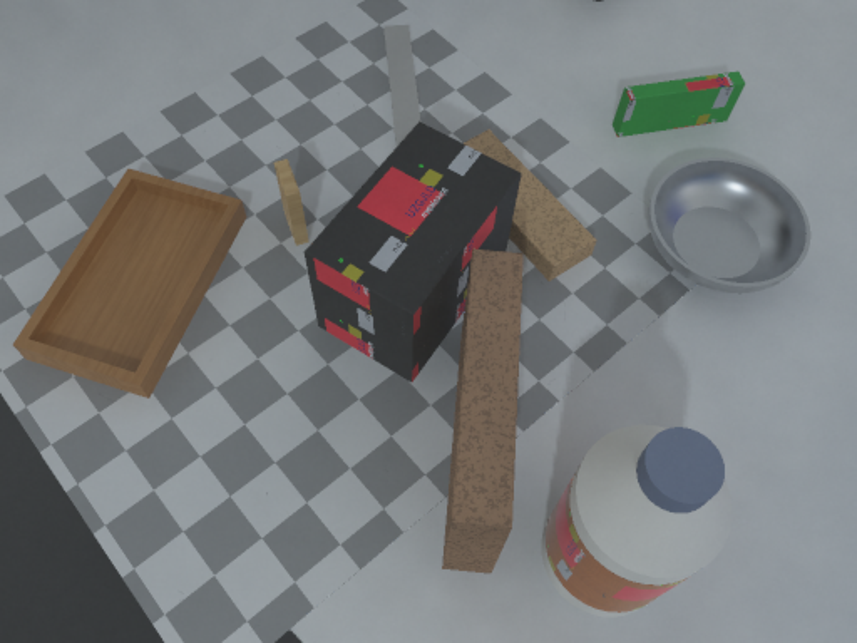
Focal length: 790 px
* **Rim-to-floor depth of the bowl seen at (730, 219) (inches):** 1.0 inches
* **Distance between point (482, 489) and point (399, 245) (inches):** 5.5 inches
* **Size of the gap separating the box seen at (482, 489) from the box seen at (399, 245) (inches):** 0.3 inches
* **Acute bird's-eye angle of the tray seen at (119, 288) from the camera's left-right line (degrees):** 72°
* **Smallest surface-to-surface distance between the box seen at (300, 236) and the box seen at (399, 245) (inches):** 1.6 inches
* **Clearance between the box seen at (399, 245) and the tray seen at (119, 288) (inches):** 2.9 inches
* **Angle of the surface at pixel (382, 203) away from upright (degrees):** 90°
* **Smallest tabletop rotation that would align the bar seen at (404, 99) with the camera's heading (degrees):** 8°
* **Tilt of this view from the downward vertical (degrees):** 29°
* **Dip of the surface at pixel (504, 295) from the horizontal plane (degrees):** 0°
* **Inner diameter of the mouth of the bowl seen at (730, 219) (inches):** 3.7 inches
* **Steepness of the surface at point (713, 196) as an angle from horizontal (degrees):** 32°
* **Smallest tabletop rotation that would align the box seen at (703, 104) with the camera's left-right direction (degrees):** 12°
